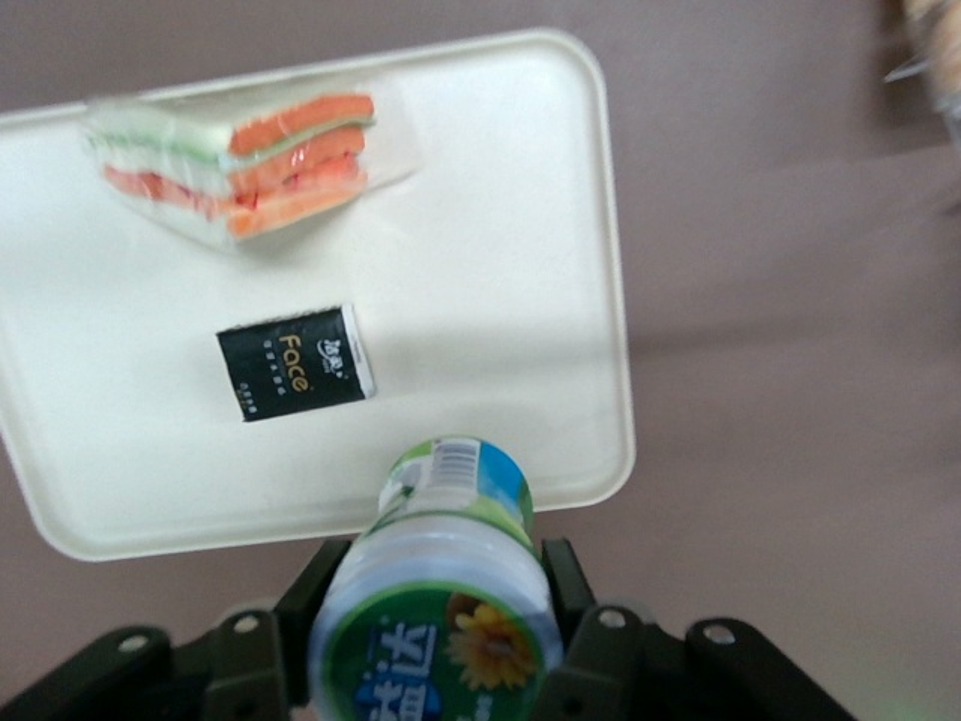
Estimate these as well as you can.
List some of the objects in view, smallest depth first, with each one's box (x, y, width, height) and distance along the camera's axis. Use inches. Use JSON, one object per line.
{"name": "wrapped sandwich", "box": [86, 78, 288, 167], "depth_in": 8.7}
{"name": "white plastic tray", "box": [0, 30, 634, 530], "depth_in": 13.1}

